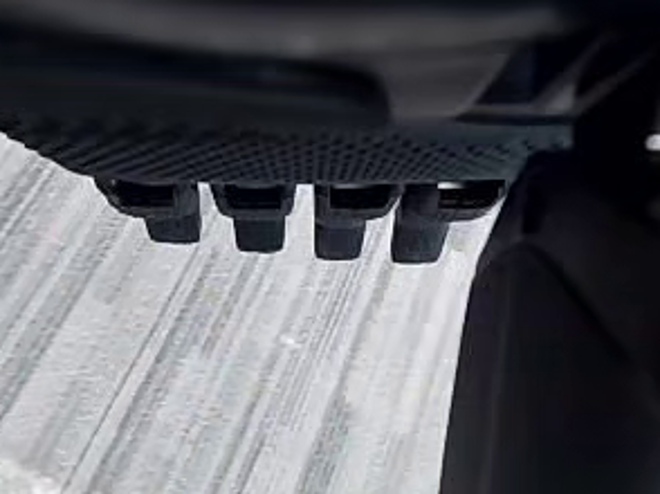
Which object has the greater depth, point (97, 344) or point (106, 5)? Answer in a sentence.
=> Point (97, 344) is deeper.
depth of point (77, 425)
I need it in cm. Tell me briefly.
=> Around 59.1 centimeters.
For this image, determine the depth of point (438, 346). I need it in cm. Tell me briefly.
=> Around 82.8 centimeters.
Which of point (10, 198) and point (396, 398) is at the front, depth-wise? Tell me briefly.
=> Should be point (10, 198).
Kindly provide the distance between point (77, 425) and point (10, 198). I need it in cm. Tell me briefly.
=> 22.7 centimeters or so.
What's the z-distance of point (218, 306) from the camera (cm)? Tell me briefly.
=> 70.4 centimeters, roughly.
